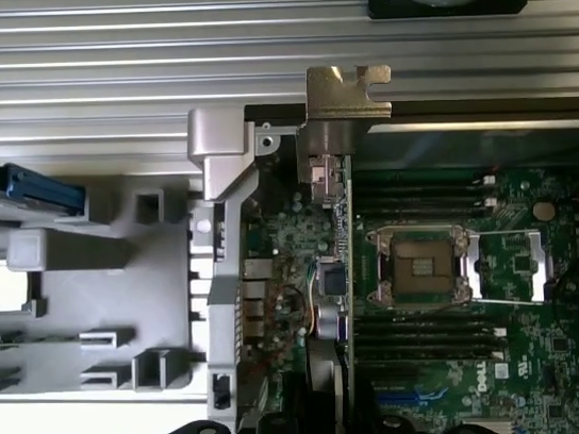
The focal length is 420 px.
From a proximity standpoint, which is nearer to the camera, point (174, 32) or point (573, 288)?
point (573, 288)

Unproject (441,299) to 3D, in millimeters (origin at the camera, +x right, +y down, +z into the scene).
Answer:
(138, 75, 380)

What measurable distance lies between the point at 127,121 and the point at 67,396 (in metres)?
0.281

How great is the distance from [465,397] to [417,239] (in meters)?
0.147

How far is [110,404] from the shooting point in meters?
0.400

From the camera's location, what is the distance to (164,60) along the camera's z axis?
44.0 centimetres

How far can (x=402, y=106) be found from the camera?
25.0cm

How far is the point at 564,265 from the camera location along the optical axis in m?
0.380

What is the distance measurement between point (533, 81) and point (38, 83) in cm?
51.4

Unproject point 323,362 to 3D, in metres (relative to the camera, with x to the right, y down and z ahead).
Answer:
(0.011, 0.047, 0.134)

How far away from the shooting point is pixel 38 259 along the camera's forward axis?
271mm

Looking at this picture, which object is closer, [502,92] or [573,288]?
[573,288]

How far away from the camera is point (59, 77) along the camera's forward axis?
442 millimetres

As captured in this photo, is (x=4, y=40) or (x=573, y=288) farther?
(x=4, y=40)

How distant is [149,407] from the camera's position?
0.397 meters

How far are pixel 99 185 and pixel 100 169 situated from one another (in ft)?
0.058

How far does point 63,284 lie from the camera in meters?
0.411
